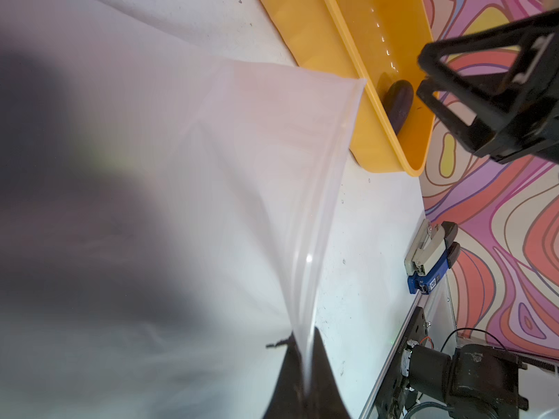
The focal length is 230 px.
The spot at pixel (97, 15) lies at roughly 0.137 m from the camera.
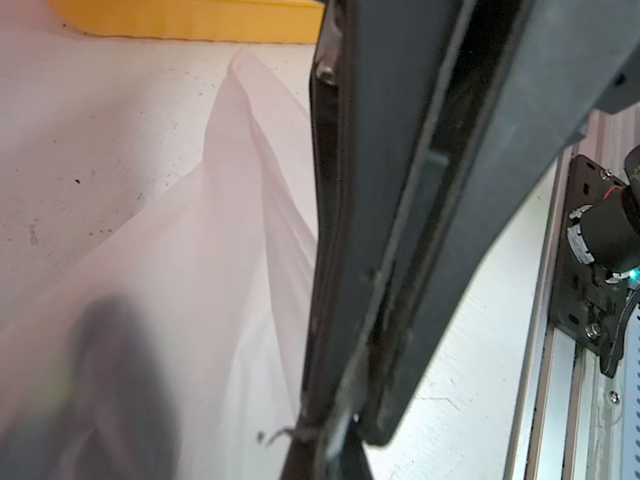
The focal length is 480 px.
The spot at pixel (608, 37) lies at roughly 0.075 m from the camera.
